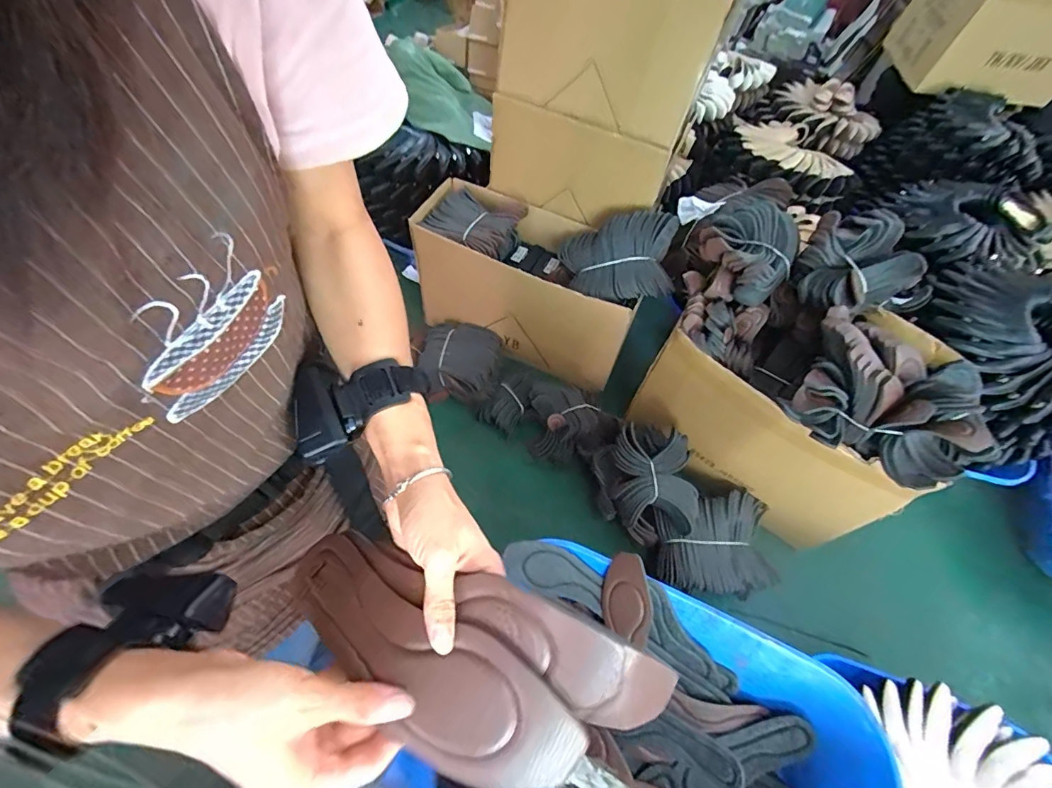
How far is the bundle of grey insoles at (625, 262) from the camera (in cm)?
131.9
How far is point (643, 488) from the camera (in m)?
1.135
